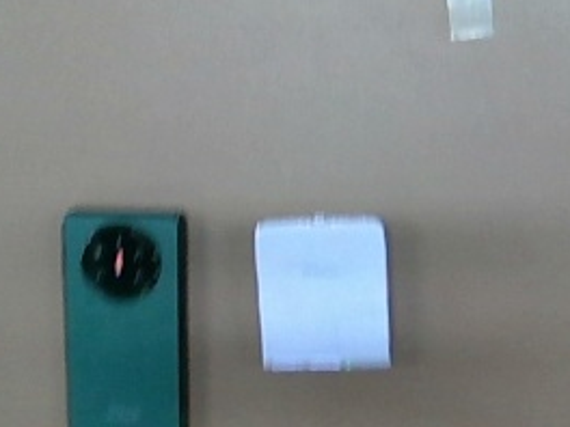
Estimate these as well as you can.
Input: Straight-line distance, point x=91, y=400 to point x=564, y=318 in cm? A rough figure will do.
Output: 28
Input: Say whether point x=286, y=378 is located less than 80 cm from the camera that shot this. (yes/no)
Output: Yes.
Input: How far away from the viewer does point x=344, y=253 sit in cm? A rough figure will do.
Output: 47
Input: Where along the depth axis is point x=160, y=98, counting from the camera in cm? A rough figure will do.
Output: 48
